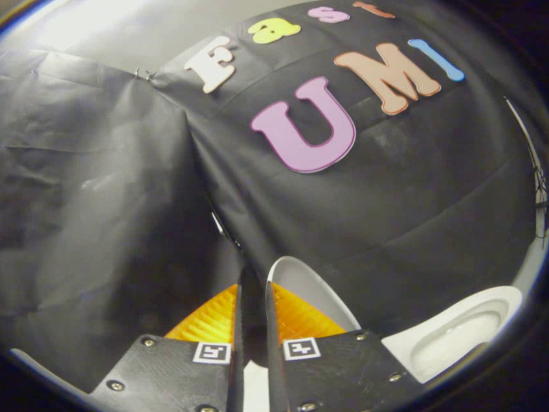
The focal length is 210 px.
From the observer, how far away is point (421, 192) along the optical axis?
1.857 feet

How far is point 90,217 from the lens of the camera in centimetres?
30.8

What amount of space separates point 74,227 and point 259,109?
713mm

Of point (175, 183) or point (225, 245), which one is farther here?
point (225, 245)

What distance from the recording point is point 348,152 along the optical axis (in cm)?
63.3

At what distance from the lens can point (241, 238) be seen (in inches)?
26.91

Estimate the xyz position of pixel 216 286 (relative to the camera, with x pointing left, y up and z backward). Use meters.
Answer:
(0.149, -0.245, -0.512)

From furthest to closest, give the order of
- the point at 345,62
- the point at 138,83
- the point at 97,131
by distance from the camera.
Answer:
the point at 138,83
the point at 345,62
the point at 97,131

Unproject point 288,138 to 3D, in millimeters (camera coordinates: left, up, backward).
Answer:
(-51, 260, -688)

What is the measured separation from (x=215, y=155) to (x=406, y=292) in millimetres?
896

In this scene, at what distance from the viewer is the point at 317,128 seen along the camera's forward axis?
0.654 meters

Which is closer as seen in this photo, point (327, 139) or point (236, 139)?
point (327, 139)

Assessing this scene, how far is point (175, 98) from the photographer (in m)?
0.812

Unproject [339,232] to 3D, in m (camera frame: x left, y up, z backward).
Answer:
(-0.209, -0.095, -0.652)

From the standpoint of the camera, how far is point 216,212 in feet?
2.351

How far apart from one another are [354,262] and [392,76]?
0.763 m

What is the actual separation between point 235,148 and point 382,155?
0.511 meters

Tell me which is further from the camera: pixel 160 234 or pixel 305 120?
pixel 305 120

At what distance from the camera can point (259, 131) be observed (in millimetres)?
718

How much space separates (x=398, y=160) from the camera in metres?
0.583

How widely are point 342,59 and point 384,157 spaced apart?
452 mm

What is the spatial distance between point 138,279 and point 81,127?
1.715 ft

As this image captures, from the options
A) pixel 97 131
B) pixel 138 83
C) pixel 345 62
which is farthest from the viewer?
pixel 138 83
